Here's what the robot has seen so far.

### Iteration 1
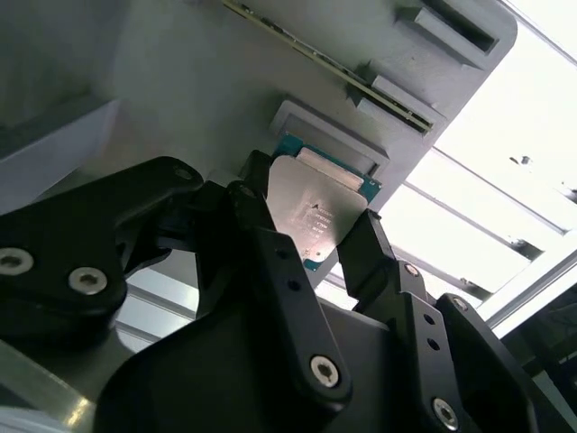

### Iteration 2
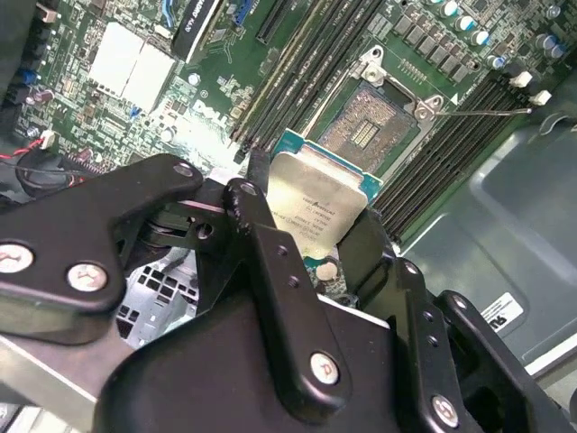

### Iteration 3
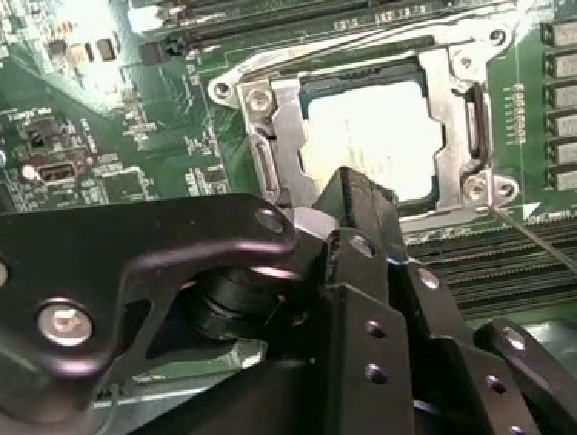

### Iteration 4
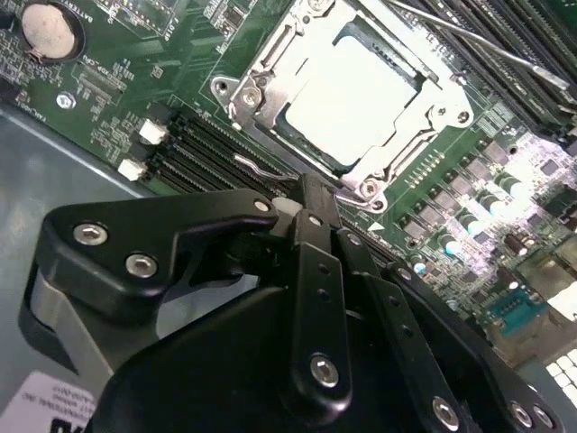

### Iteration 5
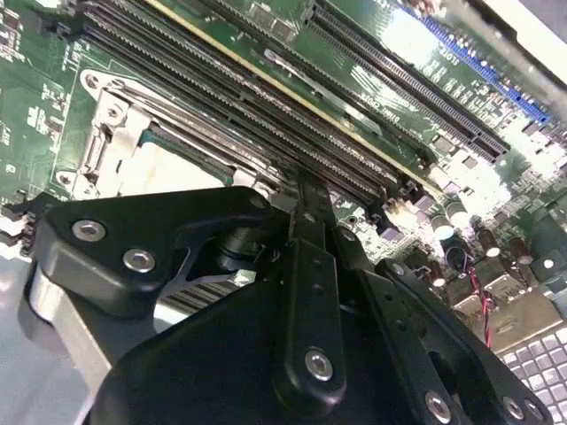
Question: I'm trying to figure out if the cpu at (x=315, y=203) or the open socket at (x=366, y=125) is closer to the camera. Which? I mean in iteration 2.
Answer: cpu

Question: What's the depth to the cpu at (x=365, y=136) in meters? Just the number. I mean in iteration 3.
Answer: 0.211

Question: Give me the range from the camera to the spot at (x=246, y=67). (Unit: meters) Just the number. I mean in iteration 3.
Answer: 0.209

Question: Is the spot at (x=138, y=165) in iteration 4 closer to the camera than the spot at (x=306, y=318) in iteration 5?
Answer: no

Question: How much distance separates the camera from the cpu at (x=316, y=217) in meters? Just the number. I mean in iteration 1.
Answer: 0.145

